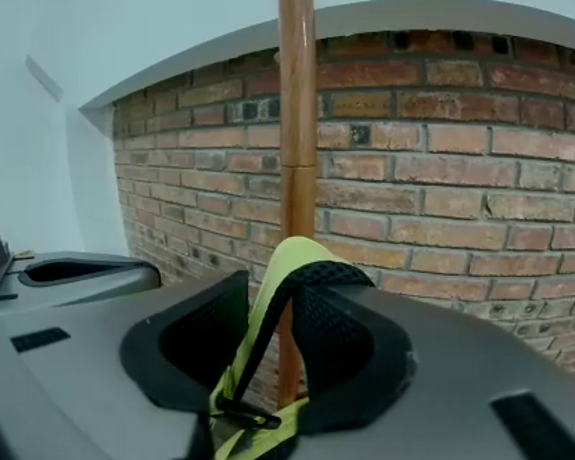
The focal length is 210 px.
Which one is deeper in the image, point (153, 277) or point (390, 179)?
Point (390, 179) is farther.
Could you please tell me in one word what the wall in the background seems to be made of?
Brick
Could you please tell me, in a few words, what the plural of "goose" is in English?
It is "geese"
I'd like the distance from the camera to the spot at pixel (295, 101). A rough figure will do.
Looks like 151 mm.
Which one is deeper in the image, point (351, 50) or point (270, 193)?
It's point (270, 193).
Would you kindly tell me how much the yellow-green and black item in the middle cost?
I'm afraid the photo doesn't show what it cost.
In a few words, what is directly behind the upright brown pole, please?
A wall
